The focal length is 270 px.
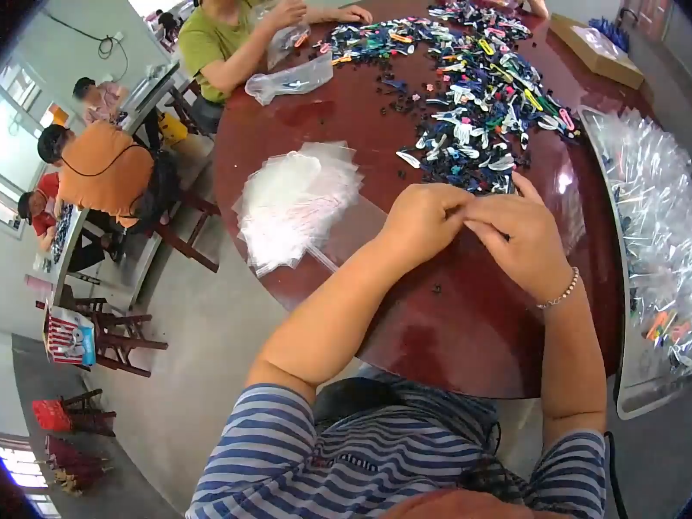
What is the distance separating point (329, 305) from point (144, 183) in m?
1.056

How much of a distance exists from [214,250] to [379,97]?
1.350m

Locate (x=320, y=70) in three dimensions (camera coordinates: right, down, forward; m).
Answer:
(-0.069, -0.459, 0.527)

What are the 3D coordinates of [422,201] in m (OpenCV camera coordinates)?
(0.075, -0.058, 0.253)

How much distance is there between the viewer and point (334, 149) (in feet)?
1.439

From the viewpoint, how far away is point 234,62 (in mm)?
542

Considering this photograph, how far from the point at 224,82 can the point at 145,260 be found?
1438 mm

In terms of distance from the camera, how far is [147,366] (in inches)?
52.77

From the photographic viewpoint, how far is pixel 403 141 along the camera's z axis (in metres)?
0.416

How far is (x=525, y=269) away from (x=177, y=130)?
2528mm

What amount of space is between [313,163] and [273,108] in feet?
0.968

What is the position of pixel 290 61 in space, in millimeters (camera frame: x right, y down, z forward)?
(-174, -581, 613)

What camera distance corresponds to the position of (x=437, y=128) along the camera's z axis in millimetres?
404

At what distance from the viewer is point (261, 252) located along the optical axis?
400 millimetres

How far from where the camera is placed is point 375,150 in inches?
16.59

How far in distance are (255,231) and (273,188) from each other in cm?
8.0

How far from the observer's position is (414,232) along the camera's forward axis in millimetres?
256

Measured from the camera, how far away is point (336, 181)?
412 millimetres
